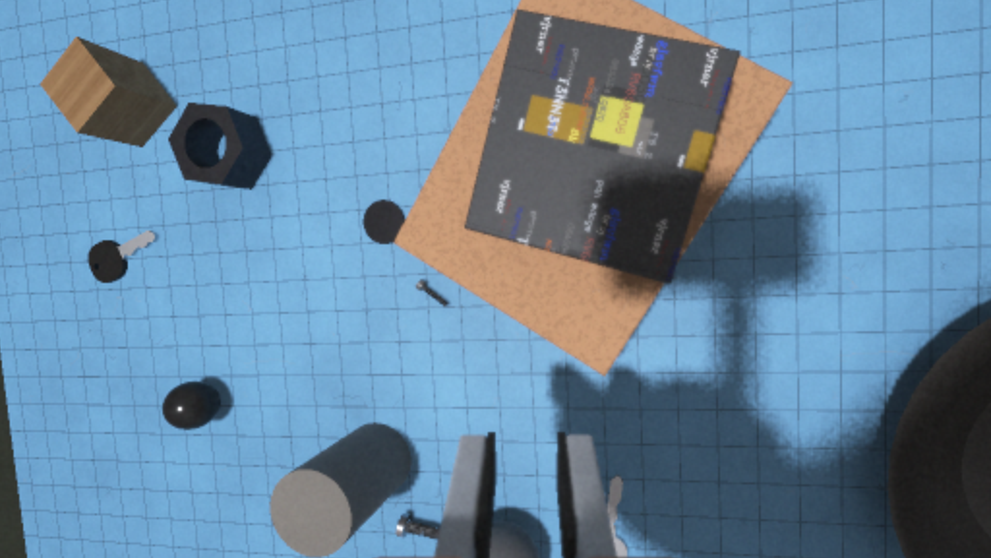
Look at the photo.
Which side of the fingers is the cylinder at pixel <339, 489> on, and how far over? 7.9cm to the left.
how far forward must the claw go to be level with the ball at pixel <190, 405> 9.9cm.
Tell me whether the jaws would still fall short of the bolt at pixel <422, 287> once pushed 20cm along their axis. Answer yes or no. No.
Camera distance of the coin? 24.3cm.
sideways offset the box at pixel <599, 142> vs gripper 2.4cm to the right.
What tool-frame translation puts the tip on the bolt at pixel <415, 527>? 5.9cm to the left, then 10.4cm down, then 7.4cm forward.
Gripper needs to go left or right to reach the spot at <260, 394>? Left.
